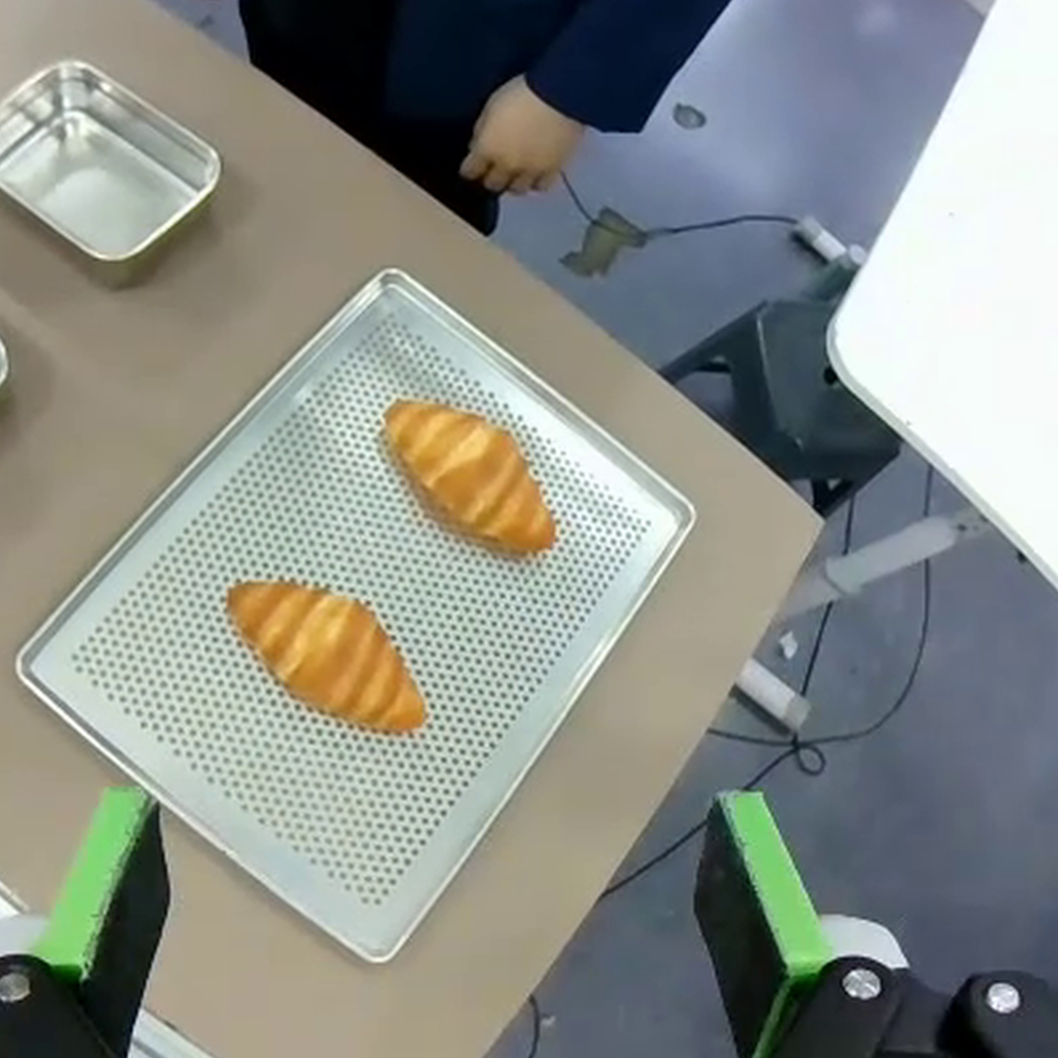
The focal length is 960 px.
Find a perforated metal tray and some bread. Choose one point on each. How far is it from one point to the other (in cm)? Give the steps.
Perforated metal tray: pixel (352, 822), depth ≈ 60.6 cm
Bread: pixel (322, 644), depth ≈ 59.0 cm
Offset across the image ≈ 12.0 cm
Depth offset = 60.6 - 59.0 = 1.6 cm
Straight-line distance = √(offset across the image² + depth offset²) = √(12.0² + 1.6²) = 12.1 cm
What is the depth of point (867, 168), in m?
2.186
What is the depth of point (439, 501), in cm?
66.2
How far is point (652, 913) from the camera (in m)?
1.485
